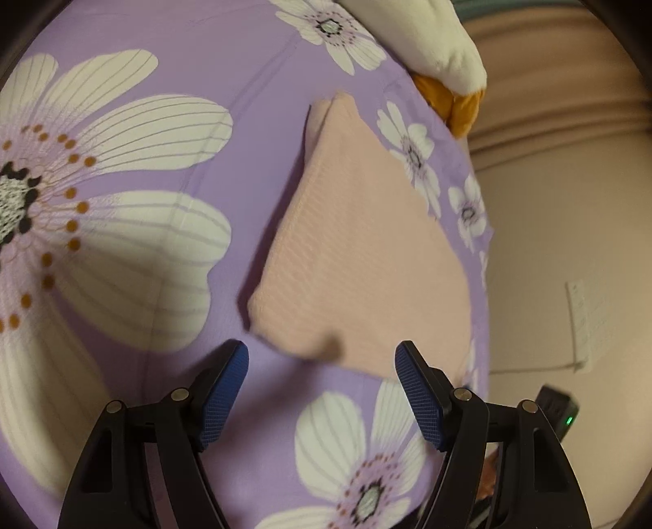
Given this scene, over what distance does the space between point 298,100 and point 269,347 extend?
21.1 centimetres

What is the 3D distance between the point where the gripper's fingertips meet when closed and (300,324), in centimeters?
1.7

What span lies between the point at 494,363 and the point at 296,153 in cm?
117.2

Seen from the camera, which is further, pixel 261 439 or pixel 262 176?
pixel 262 176

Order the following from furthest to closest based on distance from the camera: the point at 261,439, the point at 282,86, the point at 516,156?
1. the point at 516,156
2. the point at 282,86
3. the point at 261,439

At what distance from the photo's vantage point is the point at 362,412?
0.167 meters

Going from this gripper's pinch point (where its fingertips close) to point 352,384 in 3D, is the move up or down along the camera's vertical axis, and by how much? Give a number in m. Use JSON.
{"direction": "down", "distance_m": 0.040}

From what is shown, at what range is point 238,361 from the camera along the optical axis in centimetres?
10.0

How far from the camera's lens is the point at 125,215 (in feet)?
0.265

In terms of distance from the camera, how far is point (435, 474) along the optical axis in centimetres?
25.9

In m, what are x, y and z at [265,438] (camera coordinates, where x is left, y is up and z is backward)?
(0.031, -0.083, -0.109)

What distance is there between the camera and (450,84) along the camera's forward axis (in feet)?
1.207

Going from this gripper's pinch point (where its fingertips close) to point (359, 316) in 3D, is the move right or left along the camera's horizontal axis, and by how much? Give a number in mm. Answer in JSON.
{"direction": "right", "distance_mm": 24}

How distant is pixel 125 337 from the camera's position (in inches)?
2.90

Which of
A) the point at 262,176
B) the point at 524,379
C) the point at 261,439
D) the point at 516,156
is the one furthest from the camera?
the point at 516,156

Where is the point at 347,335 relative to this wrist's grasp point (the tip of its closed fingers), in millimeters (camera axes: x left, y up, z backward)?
(-15, -2, -31)

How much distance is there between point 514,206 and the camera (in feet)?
3.584

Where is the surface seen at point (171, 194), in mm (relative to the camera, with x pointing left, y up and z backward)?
(73, 40, -99)

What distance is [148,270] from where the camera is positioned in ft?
0.284

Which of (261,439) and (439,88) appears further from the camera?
(439,88)

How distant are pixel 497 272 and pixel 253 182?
130.2 centimetres

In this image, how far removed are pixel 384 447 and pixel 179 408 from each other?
0.613ft

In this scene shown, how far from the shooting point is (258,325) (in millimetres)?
117

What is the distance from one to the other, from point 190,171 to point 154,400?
0.110 meters

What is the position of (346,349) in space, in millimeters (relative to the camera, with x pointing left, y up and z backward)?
(-14, -46, -161)

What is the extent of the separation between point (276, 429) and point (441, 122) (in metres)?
0.645

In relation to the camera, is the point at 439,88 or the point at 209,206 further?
the point at 439,88
